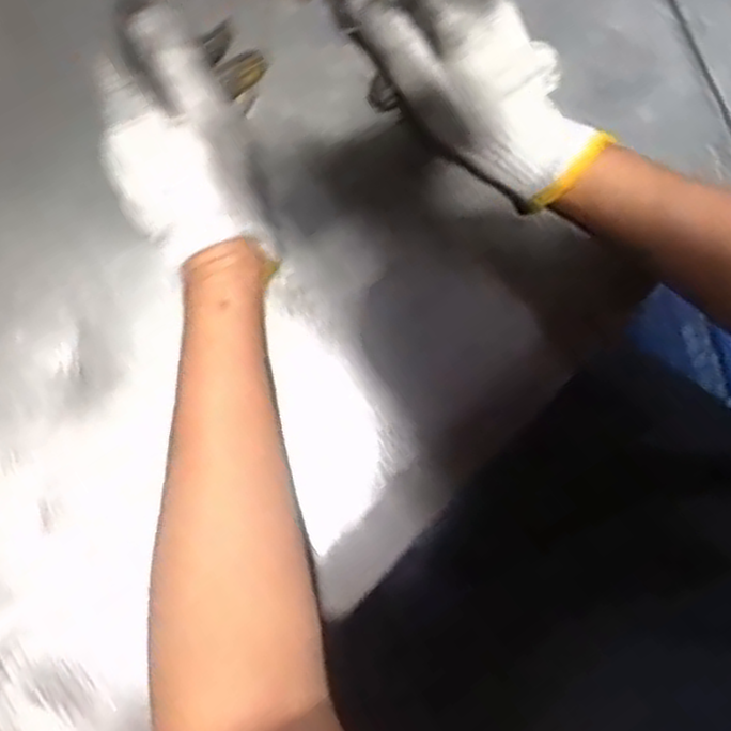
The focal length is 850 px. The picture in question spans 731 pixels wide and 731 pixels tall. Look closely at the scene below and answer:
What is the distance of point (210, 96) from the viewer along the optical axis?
38.5 cm

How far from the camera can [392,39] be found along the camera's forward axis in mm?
402

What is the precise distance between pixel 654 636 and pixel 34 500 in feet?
0.96

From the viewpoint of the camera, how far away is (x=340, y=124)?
453 mm

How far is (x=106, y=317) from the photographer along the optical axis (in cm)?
44.1

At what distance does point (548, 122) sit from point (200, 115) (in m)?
0.17

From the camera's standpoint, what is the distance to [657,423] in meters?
0.50

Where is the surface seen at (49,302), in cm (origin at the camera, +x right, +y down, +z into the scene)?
(-17.0, -3.4, 44.1)

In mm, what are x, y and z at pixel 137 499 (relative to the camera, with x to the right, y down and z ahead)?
(-119, 66, 445)

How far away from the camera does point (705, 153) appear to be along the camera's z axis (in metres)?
0.47

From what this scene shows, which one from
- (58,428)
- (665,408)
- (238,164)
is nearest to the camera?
(238,164)

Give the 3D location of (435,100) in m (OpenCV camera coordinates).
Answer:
(0.034, -0.131, 0.407)

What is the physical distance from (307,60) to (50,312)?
7.74 inches

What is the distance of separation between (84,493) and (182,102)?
208 mm

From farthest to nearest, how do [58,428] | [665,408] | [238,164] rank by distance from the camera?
1. [665,408]
2. [58,428]
3. [238,164]

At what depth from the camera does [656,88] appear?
0.47 metres

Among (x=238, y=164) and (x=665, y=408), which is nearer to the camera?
(x=238, y=164)

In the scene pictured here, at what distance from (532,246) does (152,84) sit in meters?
0.21

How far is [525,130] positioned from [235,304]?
0.532 feet

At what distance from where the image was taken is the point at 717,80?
46.5cm

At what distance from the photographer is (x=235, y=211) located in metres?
0.39
